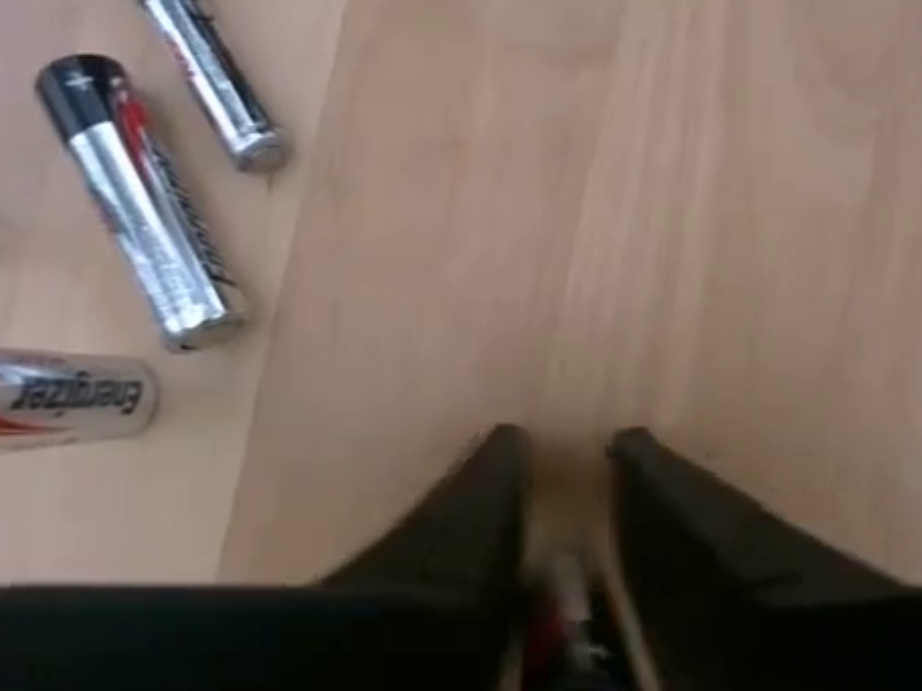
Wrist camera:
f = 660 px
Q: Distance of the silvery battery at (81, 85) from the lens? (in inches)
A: The z-distance from the camera to the silvery battery at (81, 85) is 3.5 in.
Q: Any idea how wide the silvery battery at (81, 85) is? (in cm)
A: The silvery battery at (81, 85) has a width of 1.1 cm.
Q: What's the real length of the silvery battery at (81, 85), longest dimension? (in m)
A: The object referred to as the silvery battery at (81, 85) is roughly 0.044 m long.
